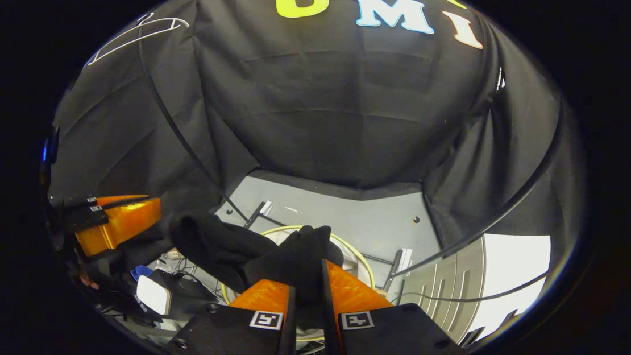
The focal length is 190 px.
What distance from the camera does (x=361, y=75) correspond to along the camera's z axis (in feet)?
1.91

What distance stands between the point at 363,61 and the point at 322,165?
0.61 metres

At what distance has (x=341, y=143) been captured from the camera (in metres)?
0.82

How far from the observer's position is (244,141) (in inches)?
35.24

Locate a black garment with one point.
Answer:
[287, 256]

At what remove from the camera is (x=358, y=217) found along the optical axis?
0.95 metres

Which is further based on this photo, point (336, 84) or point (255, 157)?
point (255, 157)

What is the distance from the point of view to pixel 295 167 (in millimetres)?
985

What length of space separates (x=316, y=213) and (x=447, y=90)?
36.58 inches

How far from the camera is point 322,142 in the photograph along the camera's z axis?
2.753ft

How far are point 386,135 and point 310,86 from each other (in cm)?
40.4

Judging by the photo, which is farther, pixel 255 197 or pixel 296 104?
pixel 255 197

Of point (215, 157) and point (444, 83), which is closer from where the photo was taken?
point (444, 83)

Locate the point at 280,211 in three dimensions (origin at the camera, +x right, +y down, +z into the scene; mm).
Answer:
(-187, 204, 944)

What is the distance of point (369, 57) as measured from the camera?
1.705ft

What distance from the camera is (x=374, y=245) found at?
836 millimetres

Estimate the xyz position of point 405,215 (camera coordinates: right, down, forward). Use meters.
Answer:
(0.522, 0.244, 0.938)

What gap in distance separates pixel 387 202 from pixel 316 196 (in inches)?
16.48
